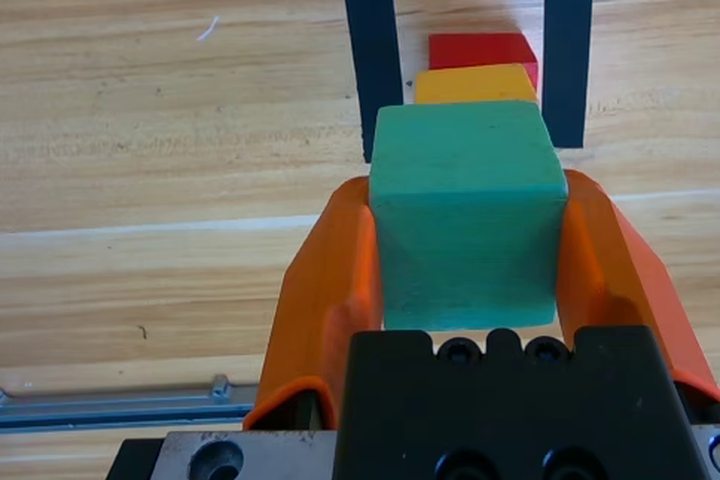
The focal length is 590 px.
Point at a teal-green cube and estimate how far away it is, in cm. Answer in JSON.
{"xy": [466, 180], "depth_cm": 12.2}
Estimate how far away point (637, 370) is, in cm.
7.4
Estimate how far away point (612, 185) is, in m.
0.28
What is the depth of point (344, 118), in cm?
26.6
